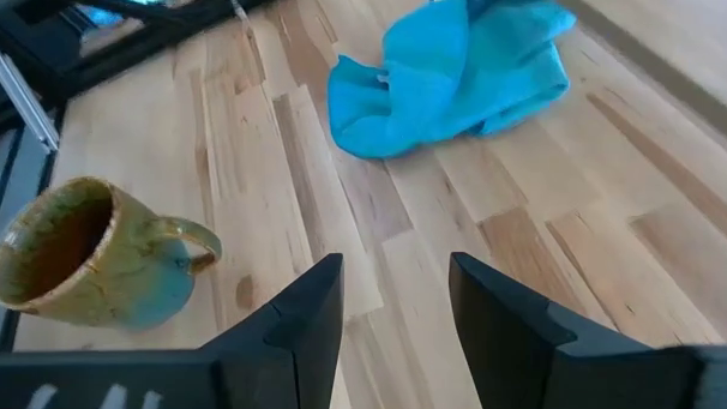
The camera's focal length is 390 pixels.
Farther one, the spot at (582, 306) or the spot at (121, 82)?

spot at (121, 82)

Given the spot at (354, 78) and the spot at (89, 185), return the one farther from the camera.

spot at (354, 78)

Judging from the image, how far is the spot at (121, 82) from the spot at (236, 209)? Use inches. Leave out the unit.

14.7

